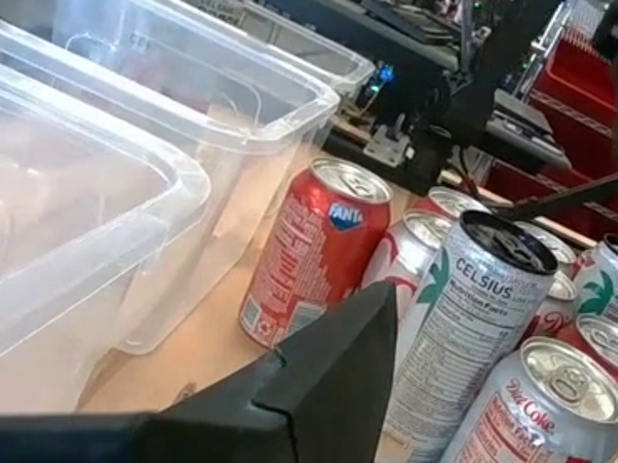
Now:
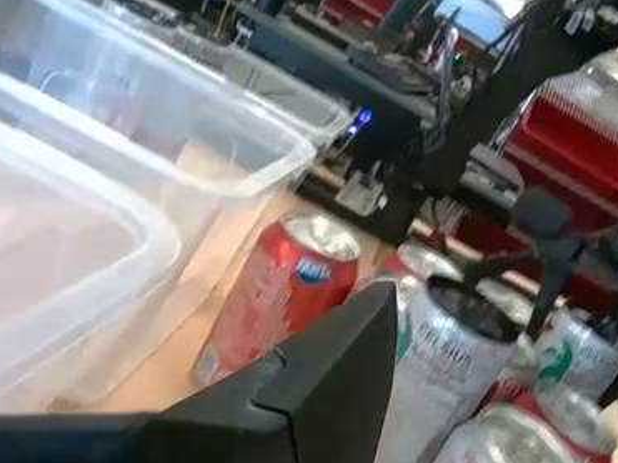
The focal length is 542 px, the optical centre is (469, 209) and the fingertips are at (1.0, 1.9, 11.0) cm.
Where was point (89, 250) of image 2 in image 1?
[124, 198]
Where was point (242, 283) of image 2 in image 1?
[277, 232]
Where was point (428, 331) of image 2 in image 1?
[466, 265]
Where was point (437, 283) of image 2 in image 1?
[471, 220]
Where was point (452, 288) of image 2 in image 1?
[486, 226]
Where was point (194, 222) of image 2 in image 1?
[224, 170]
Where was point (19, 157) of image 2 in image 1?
[52, 110]
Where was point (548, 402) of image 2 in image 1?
[592, 333]
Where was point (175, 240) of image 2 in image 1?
[205, 181]
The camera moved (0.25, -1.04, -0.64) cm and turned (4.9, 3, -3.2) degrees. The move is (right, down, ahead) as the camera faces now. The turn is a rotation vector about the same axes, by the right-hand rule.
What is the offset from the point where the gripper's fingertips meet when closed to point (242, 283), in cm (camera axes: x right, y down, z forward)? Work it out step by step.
Match in image 1: (277, 232)
Lens distortion: small, but the shift is too small to rely on once the turn is undone
Estimated depth ~ 31.9 cm
Right of the camera = (x - centre x) * depth / focal length = (242 - 469) * 31.9 / 542 = -13.4 cm
Down from the camera = (y - centre y) * depth / focal length = (283 - 209) * 31.9 / 542 = 4.4 cm
Offset = (right, down, depth) - fingertips = (-13.4, 4.4, 31.9) - (1.0, 1.9, 11.0) = (-14.4, 2.5, 20.9) cm
Between the fingers? no
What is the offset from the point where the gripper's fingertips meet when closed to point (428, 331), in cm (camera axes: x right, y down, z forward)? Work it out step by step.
Match in image 1: (466, 265)
Lens distortion: small
Without the rotation = (466, 265) rotated by (-4.9, -3, 3.2) degrees = (433, 311)
Shift in y = 311 - 331 = -20 px
Pixels from centre = 311 - 209 = 102 px
Depth = (focal length * move down - pixels from centre * move ahead) / shift = (542 * (-1.04) - 102 * (-0.64)) / (-20) = (-563.68 - (-65.28)) / (-20) = -498.4 / (-20) = 24.9 cm
Right of the camera = (x - centre x) * depth / focal length = (428 - 469) * 24.9 / 542 = -1.9 cm
Down from the camera = (y - centre y) * depth / focal length = (331 - 209) * 24.9 / 542 = 5.6 cm
Offset = (right, down, depth) - fingertips = (-1.9, 5.6, 24.9) - (1.0, 1.9, 11.0) = (-2.9, 3.7, 13.9) cm
Between the fingers? no
